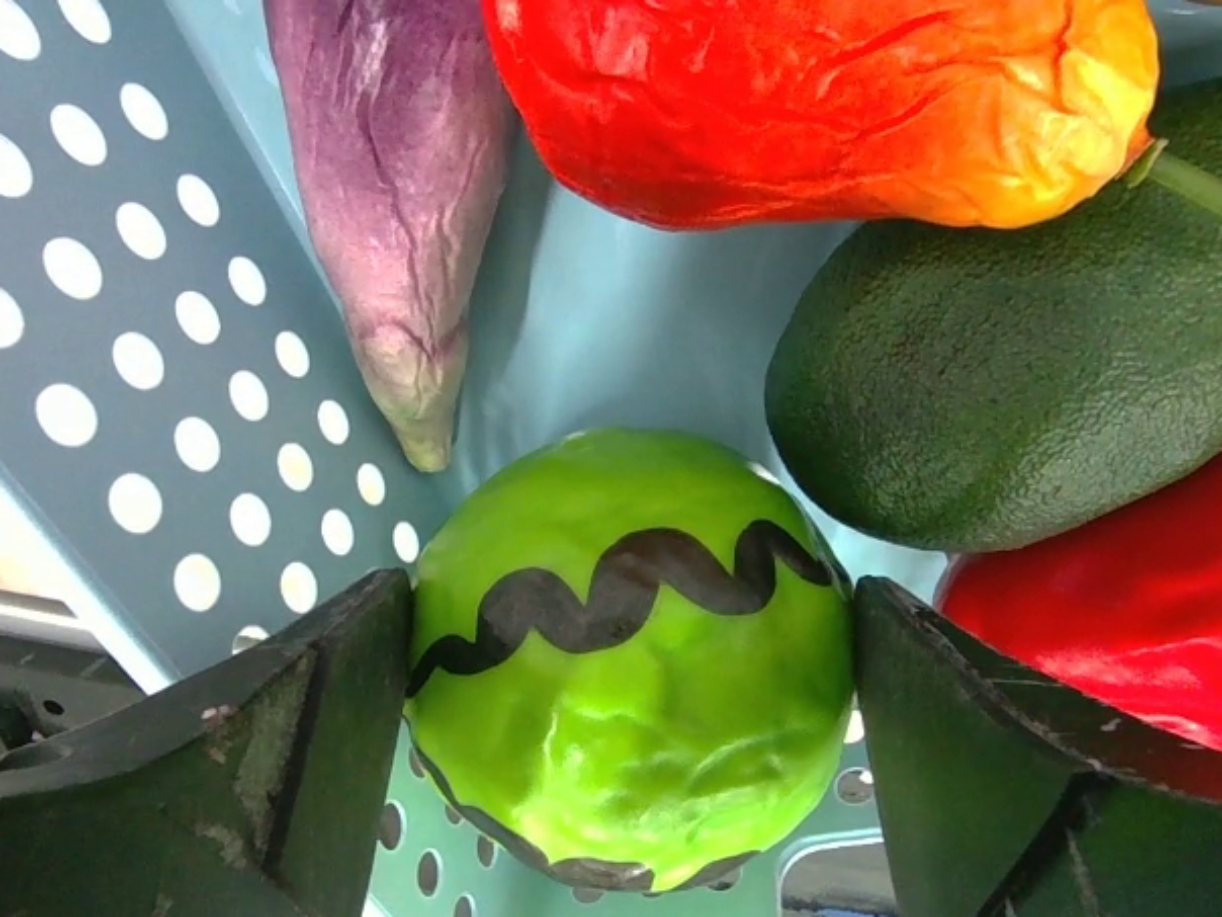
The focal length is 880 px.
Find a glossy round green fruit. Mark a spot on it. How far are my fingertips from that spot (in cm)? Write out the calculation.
Where the fingertips would meet: at (627, 600), depth ~ 14.9 cm
Glossy round green fruit: at (628, 709), depth ~ 11.7 cm
Forward = object depth - fingertip depth = 11.7 - 14.9 = -3.2 cm
Right of the fingertips ~ 0.0 cm
Down from the fingertips ~ 1.1 cm
Straight-line distance = sqrt(forward**2 + right**2 + down**2) = sqrt((-3.2)**2 + 0.0**2 + 1.1**2) = 3.4 cm
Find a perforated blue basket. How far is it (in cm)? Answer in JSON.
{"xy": [25, 183], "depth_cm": 11.7}
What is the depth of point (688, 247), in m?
0.163
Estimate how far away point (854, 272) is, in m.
0.131
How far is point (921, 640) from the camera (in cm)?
11.1
